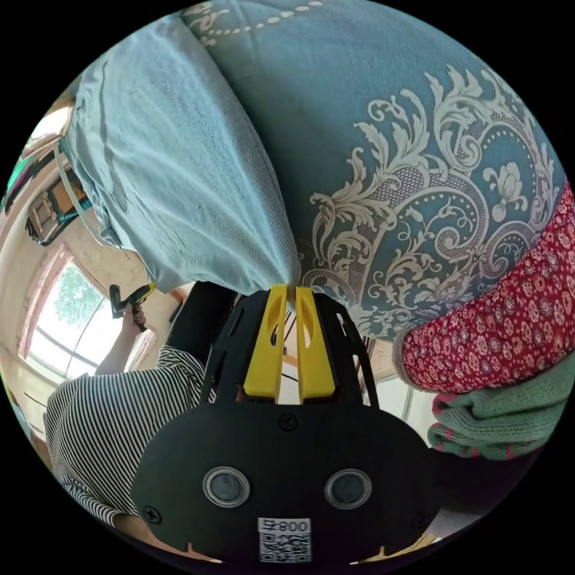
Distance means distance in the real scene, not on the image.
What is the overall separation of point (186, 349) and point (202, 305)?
160mm

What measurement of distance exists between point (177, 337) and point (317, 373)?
1.815ft

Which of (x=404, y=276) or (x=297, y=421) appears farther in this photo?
(x=404, y=276)

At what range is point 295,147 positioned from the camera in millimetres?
128

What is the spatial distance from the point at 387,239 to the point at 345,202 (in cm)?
6.0

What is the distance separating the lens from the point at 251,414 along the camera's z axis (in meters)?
0.045

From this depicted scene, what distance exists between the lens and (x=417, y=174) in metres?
0.098

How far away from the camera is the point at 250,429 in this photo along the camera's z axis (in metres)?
0.041

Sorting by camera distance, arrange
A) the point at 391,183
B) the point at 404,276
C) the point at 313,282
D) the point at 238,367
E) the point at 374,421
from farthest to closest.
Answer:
the point at 313,282 > the point at 404,276 > the point at 391,183 > the point at 238,367 > the point at 374,421

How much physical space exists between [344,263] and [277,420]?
0.198 m

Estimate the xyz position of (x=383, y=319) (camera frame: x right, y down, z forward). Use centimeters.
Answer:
(16.0, 5.3, 24.9)

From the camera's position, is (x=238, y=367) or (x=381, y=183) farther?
(x=381, y=183)

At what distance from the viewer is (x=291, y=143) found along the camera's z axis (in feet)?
0.414

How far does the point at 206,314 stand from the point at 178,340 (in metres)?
0.128

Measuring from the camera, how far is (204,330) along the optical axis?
0.507 metres

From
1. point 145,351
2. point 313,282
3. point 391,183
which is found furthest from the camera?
point 145,351

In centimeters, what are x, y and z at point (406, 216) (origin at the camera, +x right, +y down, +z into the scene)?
(11.6, -7.0, 13.1)

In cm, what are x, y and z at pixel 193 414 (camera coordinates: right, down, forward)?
(-3.3, 4.4, 4.3)

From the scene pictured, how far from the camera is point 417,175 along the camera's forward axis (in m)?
0.099

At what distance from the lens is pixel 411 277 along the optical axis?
0.572ft

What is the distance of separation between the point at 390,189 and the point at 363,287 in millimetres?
136

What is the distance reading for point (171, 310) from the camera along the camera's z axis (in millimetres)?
4050

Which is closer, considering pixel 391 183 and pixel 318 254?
pixel 391 183
